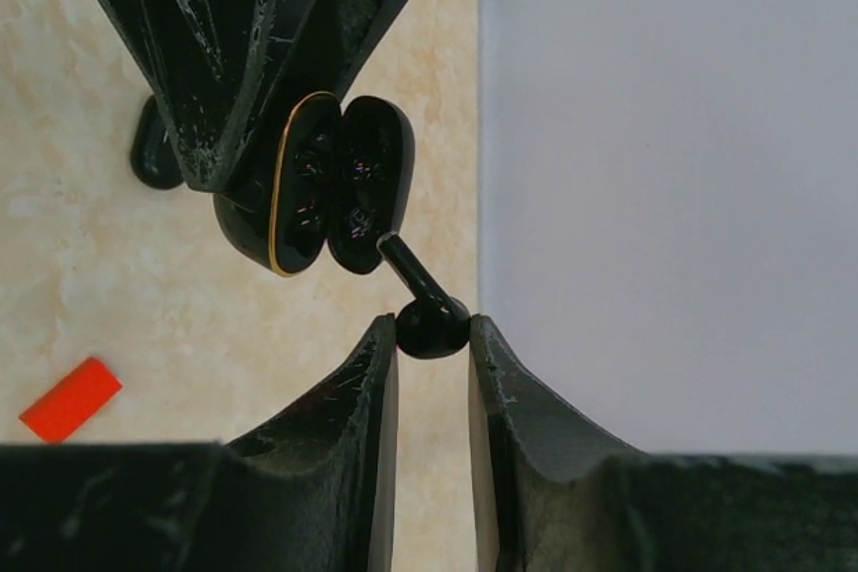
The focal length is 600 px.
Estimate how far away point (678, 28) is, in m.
0.59
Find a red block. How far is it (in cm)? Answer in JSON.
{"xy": [78, 397], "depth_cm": 36.4}
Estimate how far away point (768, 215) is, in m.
0.56
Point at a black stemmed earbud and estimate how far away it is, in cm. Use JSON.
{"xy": [433, 318], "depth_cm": 13.7}
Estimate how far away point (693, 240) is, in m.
0.60
